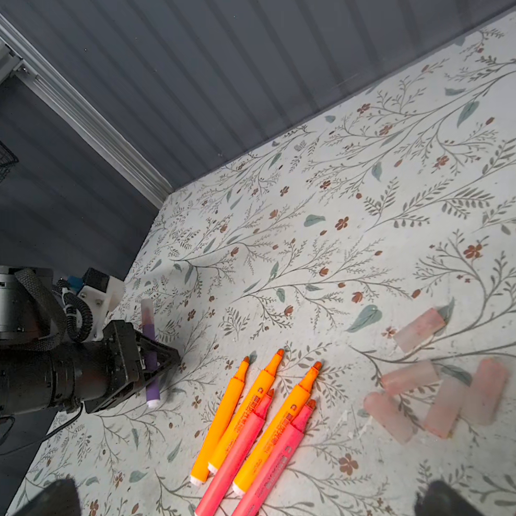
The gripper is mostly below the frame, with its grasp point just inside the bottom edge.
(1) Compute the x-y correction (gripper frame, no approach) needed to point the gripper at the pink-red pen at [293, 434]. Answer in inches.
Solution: Right by 1.2 inches, then down by 5.1 inches
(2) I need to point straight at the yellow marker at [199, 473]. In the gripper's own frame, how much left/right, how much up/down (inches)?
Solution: Left by 2.0 inches, then down by 7.5 inches
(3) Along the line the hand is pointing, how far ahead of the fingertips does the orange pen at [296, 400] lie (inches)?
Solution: Approximately 6.7 inches
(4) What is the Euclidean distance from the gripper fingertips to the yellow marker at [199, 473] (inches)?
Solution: Approximately 10.0 inches
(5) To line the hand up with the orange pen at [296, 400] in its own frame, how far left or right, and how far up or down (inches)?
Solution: Right by 1.4 inches, then down by 4.5 inches
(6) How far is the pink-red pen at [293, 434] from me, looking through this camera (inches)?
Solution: Approximately 11.2 inches
